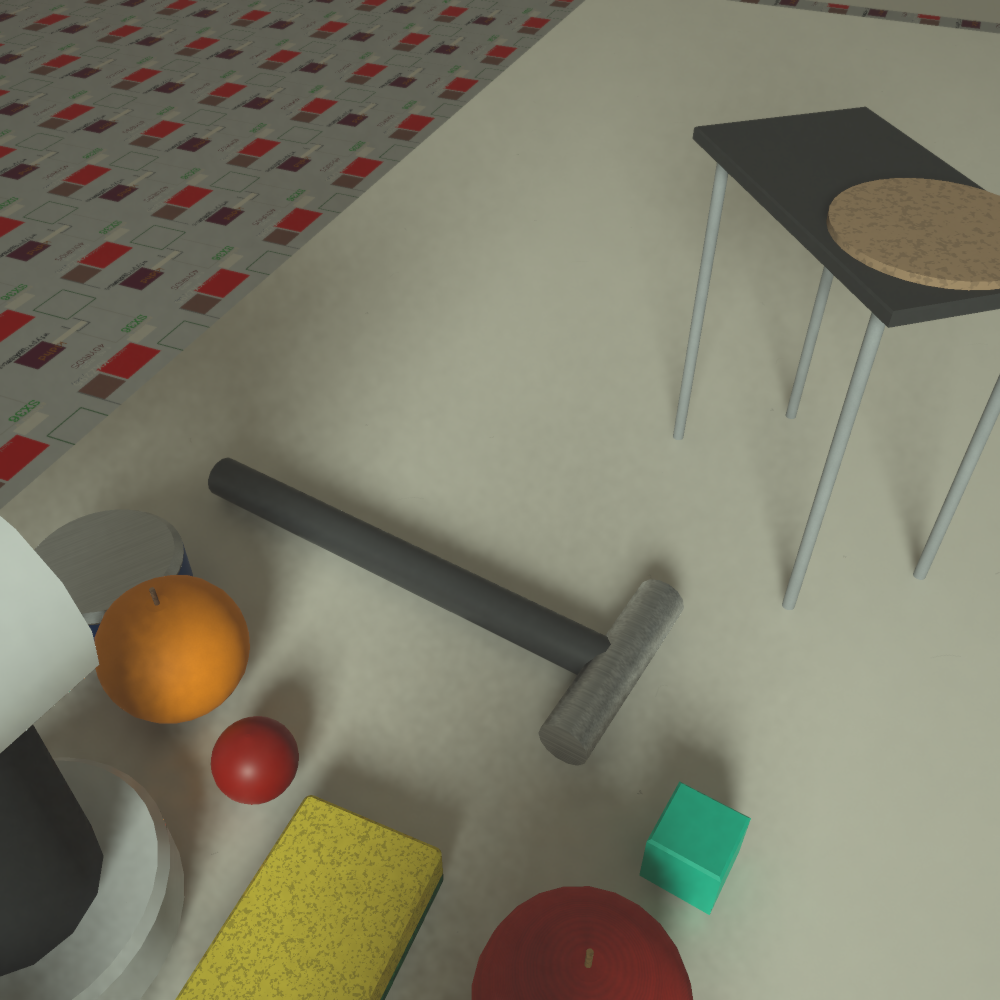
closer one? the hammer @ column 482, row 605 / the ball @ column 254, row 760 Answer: The nearer one is the ball.
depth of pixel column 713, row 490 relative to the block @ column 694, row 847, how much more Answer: Close to 21.0 centimetres.
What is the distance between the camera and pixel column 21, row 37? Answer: The camera is 366.7 centimetres from pixel column 21, row 37.
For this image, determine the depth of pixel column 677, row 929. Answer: Somewhere near 41.3 centimetres.
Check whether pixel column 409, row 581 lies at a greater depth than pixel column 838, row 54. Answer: no
